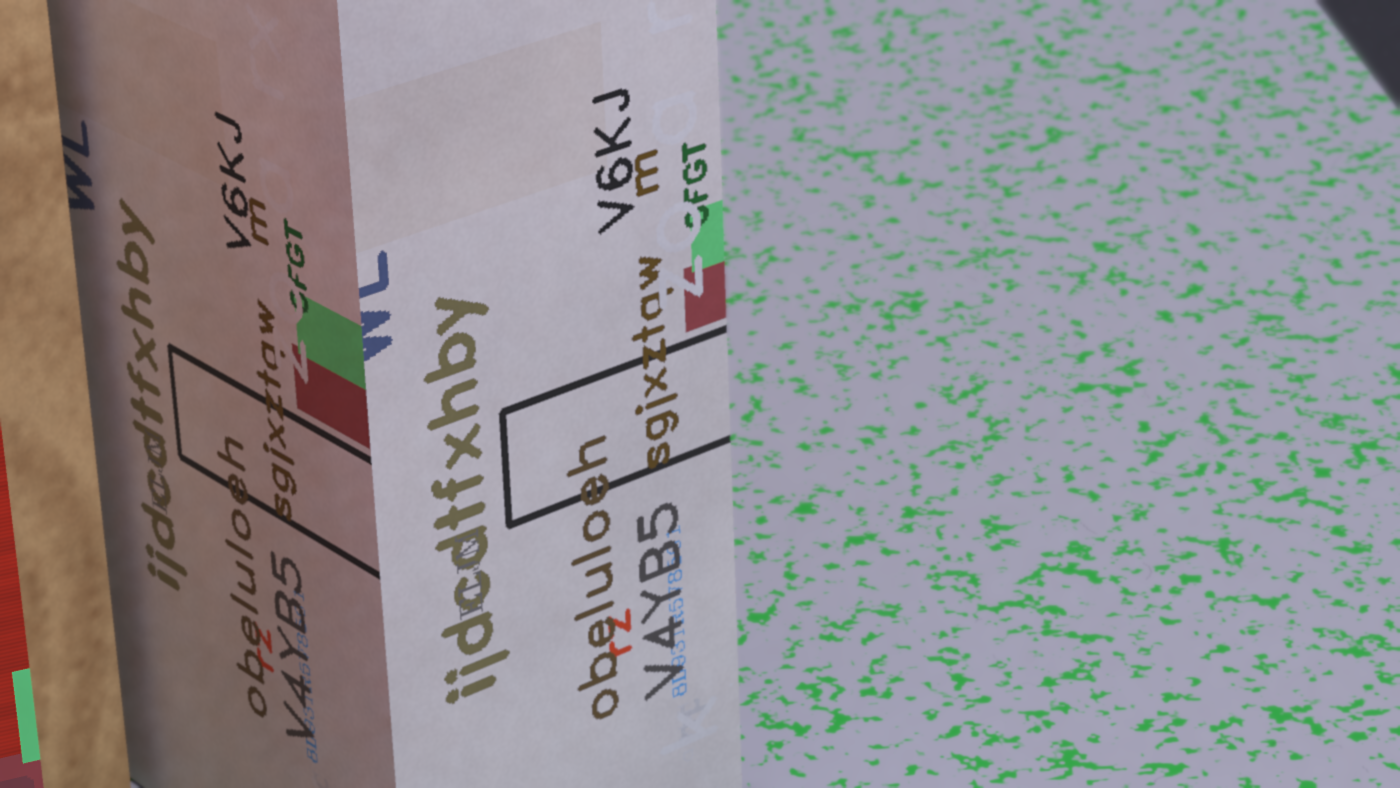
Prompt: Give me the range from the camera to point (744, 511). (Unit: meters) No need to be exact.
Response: Estimated at 0.77 m.

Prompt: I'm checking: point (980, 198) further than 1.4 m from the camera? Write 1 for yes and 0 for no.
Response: 0

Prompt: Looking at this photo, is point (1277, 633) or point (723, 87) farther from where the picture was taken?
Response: Point (723, 87) is more distant.

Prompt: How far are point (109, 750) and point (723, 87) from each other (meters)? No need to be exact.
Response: My estimate is 0.34 m.

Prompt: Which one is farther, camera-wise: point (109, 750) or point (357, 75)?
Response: I think point (109, 750).

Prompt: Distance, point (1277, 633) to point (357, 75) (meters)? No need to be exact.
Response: That's roughly 0.23 m.

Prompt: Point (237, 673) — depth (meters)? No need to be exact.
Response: Looks like 0.65 m.

